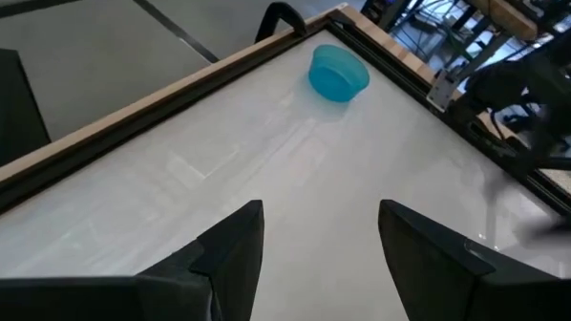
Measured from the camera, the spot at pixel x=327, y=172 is 48 centimetres away.
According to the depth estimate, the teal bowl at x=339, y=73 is 57 centimetres from the camera.
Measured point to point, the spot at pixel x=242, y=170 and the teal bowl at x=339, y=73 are 27 centimetres apart.
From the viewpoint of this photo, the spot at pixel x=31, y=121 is 72 centimetres away.
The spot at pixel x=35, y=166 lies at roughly 32 centimetres from the camera.
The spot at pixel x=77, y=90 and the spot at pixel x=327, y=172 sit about 124 centimetres from each other.
